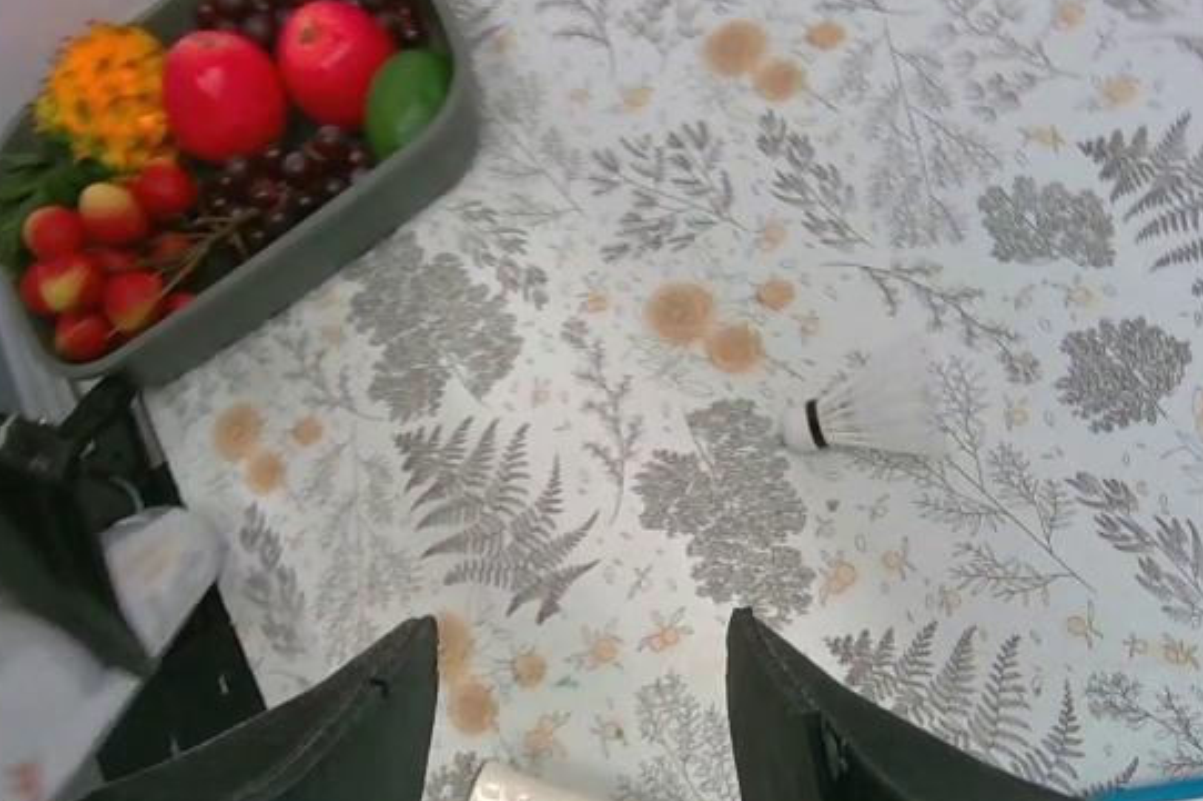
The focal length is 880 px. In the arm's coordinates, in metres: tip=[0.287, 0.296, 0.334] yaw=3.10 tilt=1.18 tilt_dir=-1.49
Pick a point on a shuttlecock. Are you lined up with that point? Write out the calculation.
Shuttlecock: pixel (871, 409)
Going straight down, the gripper lands at: (764, 736)
Gap right in the picture ≈ 0.064 m
Gap up in the picture ≈ 0.164 m
Picture right, in the arm's axes = (cos(yaw), sin(yaw)) = (cos(3.10), sin(3.10)) = (-0.999, 0.042)
Picture up, in the arm's axes = (-sin(yaw), cos(yaw)) = (-0.042, -0.999)
Move = gap right · picture right + gap up · picture up = 0.064 · (-0.999, 0.042) + 0.164 · (-0.042, -0.999) = (-0.071, -0.161) m
New position = tip + move = (0.287, 0.296) + (-0.071, -0.161) = (0.216, 0.135) m
Length of the move = √((-0.071)² + (-0.161)²) = 0.176 m
Lined up (within 0.02 m)? 0.176 ≥ 0.02, so no
